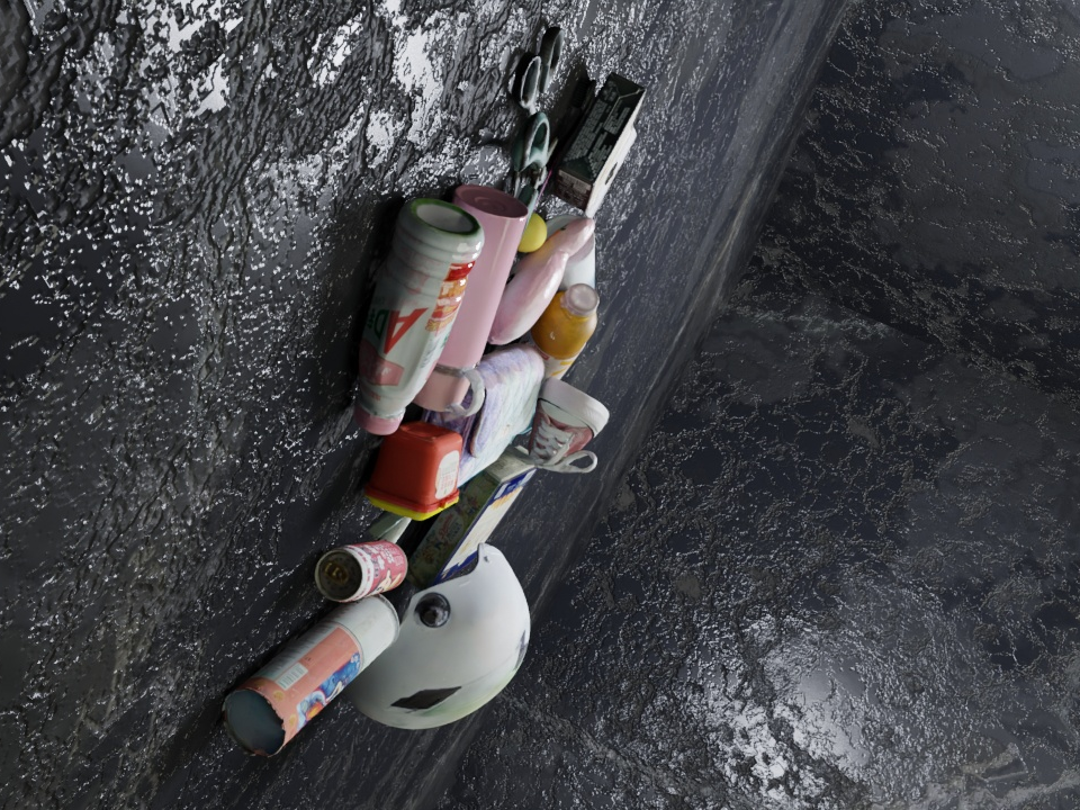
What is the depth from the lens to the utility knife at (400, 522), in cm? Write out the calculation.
Edges: (369, 501), (457, 488)
Actual size across the line of sight ≈ 9.9 cm
Size in pixels = √((457 - 369)² + (501 - 488)²) = 89 px
Focal length ≈ 1030 px
Distance from the camera = focal length × actual size / size in pixels = 1030 × 9.9 / 89 = 114.6 cm
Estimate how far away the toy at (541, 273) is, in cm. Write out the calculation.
Edges: (584, 217), (490, 344)
Actual size across the line of sight ≈ 16.3 cm
Size in pixels = √((584 - 490)² + (344 - 217)²) = 158 px
Distance from the camera = focal length × actual size / size in pixels = 1030 × 16.3 / 158 = 106.3 cm
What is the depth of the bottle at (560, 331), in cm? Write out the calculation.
Edges: (598, 298), (544, 375)
Actual size across the line of sight ≈ 11.0 cm
Size in pixels = √((598 - 544)² + (375 - 298)²) = 94 px
Distance from the camera = focal length × actual size / size in pixels = 1030 × 11.0 / 94 = 120.5 cm
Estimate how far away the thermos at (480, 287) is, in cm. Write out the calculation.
Edges: (488, 185), (445, 410)
Actual size across the line of sight ≈ 19.9 cm
Size in pixels = √((488 - 445)² + (410 - 185)²) = 229 px
Distance from the camera = focal length × actual size / size in pixels = 1030 × 19.9 / 229 = 89.5 cm
